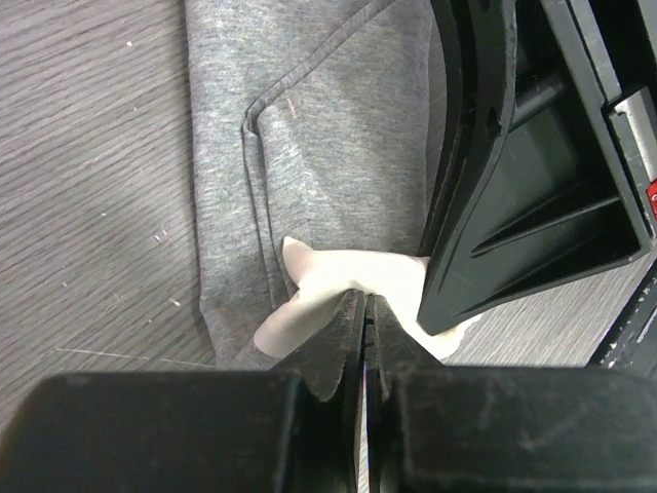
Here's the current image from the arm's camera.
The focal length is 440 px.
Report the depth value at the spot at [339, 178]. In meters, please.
Approx. 0.181 meters

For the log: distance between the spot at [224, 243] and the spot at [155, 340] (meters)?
Approx. 0.039 meters

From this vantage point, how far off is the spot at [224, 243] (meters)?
Approx. 0.160 meters

